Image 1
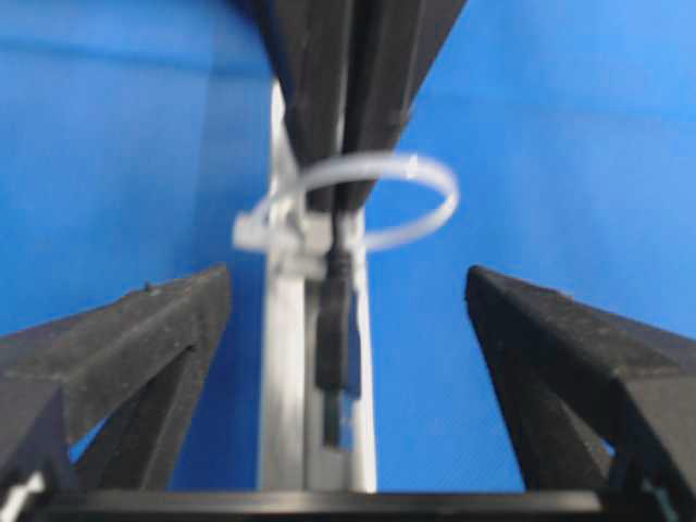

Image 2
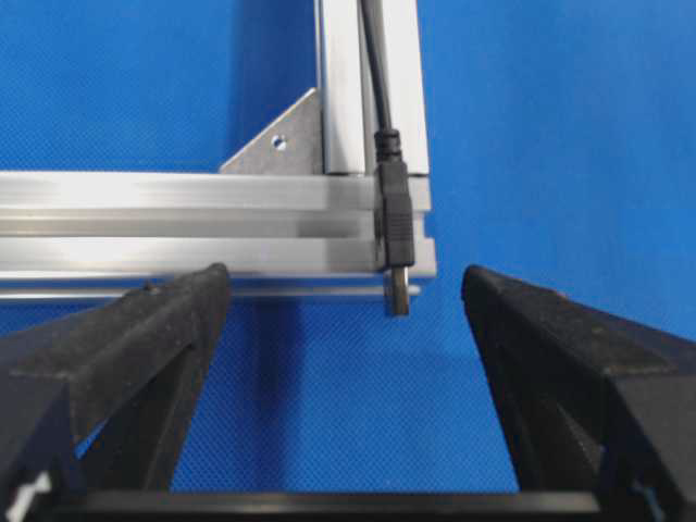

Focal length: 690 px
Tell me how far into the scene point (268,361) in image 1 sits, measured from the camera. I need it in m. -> Roughly 0.184 m from the viewpoint.
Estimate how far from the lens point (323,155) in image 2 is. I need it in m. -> Depth: 0.206 m.
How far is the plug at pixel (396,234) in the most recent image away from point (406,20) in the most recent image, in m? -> Just about 0.079 m.
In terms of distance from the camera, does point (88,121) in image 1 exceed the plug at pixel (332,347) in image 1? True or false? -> true
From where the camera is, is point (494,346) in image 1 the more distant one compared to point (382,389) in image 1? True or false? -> false
